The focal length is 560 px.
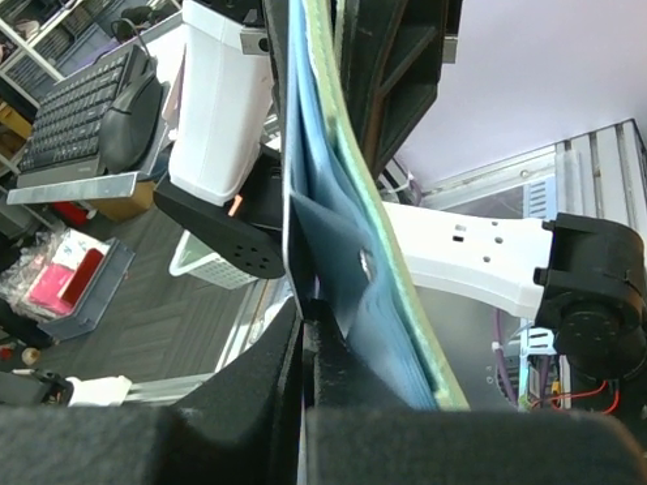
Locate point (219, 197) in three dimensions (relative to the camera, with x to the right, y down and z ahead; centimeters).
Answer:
(-7.9, -3.4, 42.9)

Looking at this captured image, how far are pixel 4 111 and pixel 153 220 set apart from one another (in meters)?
1.511

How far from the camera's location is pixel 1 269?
390.5 cm

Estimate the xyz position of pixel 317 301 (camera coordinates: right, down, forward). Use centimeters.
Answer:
(-0.1, 1.3, 12.5)

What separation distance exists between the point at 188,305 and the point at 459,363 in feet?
7.646

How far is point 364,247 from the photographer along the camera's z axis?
0.102m

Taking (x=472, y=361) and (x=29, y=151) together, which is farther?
(x=29, y=151)

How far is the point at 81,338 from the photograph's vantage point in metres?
3.325

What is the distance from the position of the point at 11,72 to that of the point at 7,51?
0.147m

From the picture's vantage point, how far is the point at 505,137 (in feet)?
2.324

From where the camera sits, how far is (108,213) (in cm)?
425.0

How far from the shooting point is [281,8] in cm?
14.6

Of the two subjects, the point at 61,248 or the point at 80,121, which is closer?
the point at 80,121

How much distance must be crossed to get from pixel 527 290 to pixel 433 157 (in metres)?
0.396

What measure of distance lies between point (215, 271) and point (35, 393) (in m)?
0.314

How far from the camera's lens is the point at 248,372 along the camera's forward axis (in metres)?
0.094

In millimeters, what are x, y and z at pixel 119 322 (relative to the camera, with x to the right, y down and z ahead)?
(-1134, 447, 3137)

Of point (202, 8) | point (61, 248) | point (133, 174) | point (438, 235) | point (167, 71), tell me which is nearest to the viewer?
point (202, 8)

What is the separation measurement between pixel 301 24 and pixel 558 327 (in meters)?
0.365

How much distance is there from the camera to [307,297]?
12.4 centimetres

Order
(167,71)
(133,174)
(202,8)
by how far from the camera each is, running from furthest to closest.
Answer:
1. (167,71)
2. (133,174)
3. (202,8)

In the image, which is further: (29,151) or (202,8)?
(29,151)

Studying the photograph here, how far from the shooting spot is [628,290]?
14.73 inches
